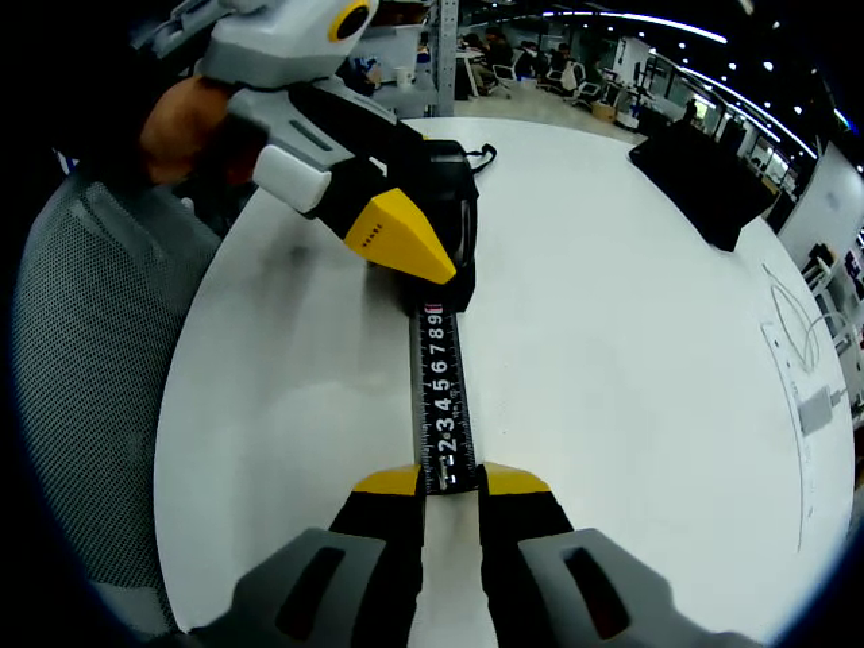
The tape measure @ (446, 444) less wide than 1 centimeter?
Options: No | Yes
No
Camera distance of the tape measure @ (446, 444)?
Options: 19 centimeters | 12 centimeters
12 centimeters
